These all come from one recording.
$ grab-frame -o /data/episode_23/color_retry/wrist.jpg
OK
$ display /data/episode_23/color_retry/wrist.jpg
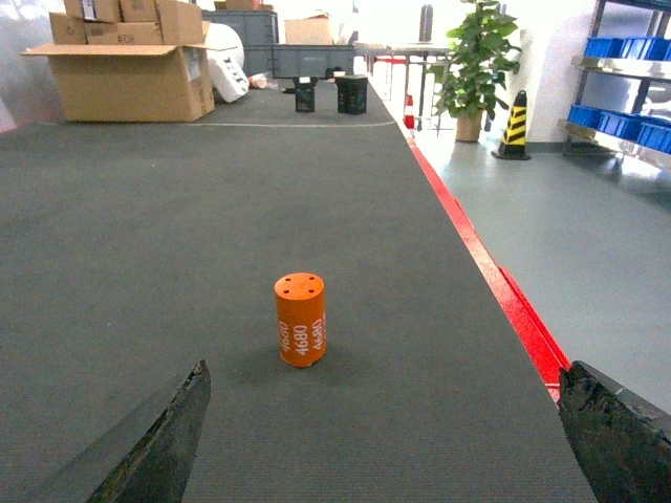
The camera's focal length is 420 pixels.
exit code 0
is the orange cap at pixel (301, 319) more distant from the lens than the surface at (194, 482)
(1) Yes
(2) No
(1) Yes

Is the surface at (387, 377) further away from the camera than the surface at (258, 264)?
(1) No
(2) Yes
(1) No

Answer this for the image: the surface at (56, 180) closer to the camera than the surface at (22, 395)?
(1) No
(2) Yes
(1) No

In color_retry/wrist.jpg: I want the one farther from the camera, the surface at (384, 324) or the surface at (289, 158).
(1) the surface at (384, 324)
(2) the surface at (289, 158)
(2) the surface at (289, 158)

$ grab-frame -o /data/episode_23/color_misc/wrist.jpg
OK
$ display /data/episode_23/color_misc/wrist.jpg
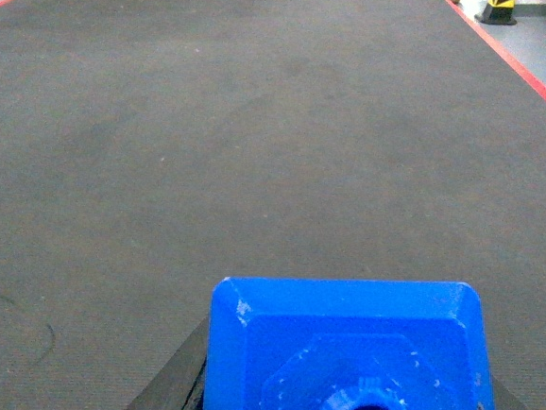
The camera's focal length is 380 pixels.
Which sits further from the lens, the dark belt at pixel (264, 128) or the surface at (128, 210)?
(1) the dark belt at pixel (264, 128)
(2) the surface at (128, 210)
(1) the dark belt at pixel (264, 128)

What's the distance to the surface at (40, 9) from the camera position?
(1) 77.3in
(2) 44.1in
(2) 44.1in

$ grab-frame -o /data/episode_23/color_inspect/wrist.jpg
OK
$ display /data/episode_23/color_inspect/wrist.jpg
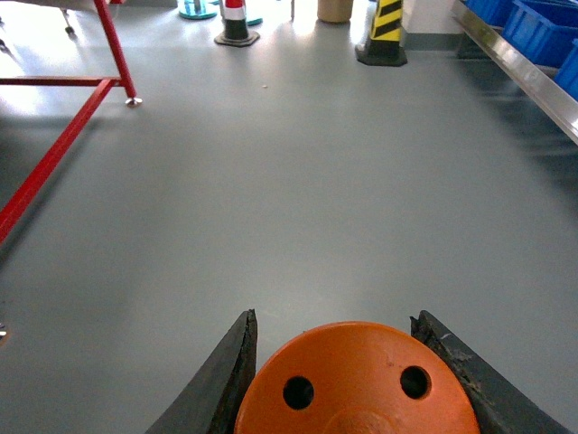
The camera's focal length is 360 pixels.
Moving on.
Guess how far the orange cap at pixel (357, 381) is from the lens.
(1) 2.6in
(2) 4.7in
(1) 2.6in

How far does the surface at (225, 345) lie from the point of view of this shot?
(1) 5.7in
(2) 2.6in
(2) 2.6in

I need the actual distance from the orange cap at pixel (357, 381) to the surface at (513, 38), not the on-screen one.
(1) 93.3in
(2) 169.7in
(1) 93.3in

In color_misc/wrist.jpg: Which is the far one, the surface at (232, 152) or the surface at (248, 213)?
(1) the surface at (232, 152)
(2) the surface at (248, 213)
(1) the surface at (232, 152)

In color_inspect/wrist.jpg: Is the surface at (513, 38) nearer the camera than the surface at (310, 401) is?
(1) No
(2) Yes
(1) No

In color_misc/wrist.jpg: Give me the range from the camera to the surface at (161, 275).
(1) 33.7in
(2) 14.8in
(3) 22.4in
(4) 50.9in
(2) 14.8in

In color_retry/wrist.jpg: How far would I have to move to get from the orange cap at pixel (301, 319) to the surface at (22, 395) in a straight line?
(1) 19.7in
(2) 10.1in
(2) 10.1in

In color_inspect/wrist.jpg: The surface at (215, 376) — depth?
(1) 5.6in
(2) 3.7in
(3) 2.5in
(3) 2.5in

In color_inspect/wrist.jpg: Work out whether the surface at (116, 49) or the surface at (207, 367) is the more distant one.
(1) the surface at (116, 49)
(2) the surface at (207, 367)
(1) the surface at (116, 49)

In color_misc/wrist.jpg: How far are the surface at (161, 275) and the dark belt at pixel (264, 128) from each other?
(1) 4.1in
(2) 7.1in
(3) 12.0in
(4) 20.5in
(3) 12.0in

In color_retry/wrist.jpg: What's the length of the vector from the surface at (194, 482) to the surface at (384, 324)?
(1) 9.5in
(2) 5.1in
(1) 9.5in

